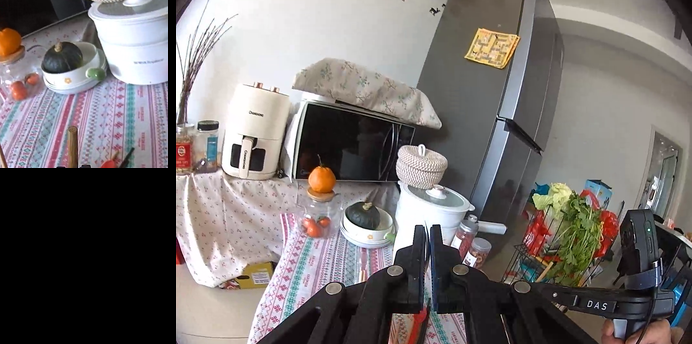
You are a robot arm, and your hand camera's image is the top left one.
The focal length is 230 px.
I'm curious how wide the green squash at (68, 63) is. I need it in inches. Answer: approx. 4.2 inches
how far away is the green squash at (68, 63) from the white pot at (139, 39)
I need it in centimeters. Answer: approx. 19.1 centimeters
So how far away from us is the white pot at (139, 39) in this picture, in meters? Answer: approx. 0.433 meters
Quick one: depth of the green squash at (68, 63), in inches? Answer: approx. 21.8 inches
